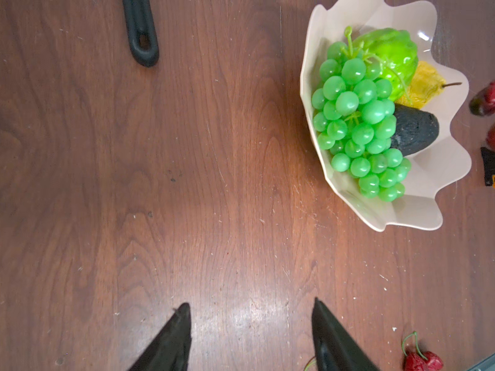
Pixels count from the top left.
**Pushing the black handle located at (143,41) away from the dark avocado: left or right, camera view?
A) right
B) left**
B) left

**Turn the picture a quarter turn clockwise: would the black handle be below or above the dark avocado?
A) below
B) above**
B) above

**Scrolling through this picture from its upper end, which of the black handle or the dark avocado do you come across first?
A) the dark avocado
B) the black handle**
B) the black handle

